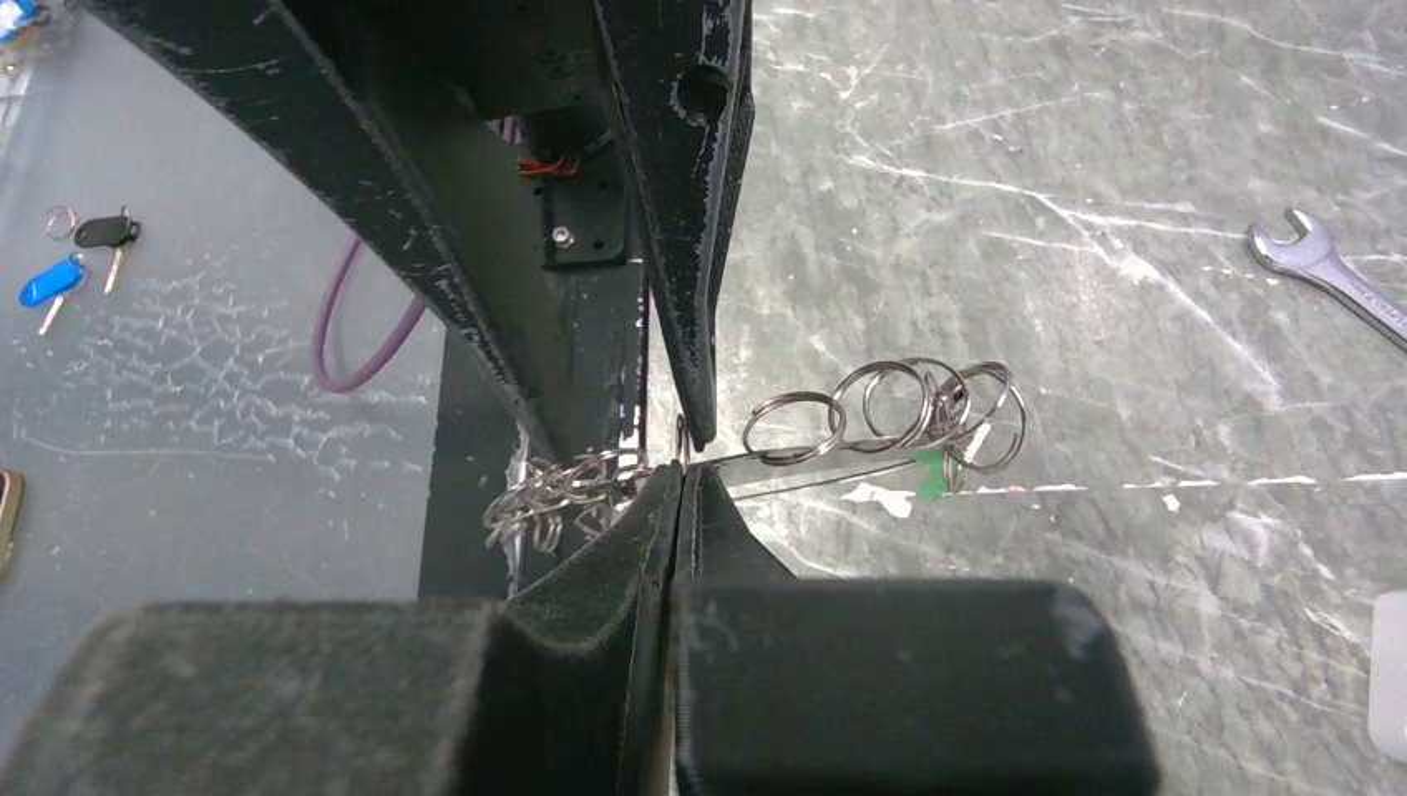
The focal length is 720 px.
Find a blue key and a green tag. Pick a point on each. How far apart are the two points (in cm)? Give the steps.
Blue key: pixel (52, 281), depth ≈ 48.5 cm
Green tag: pixel (929, 475), depth ≈ 35.7 cm
Offset in the image plane ≈ 57.0 cm
Depth offset = 48.5 − 35.7 = 12.8 cm
Distance = √(offset in the image plane² + depth offset²) = √(57.0² + 12.8²) = 58.4 cm
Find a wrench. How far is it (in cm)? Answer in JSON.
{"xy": [1344, 281], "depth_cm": 35.0}
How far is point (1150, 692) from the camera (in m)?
0.313
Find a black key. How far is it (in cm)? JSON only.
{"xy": [103, 234], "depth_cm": 48.8}
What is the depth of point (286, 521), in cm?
40.3
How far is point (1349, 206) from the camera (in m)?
0.363
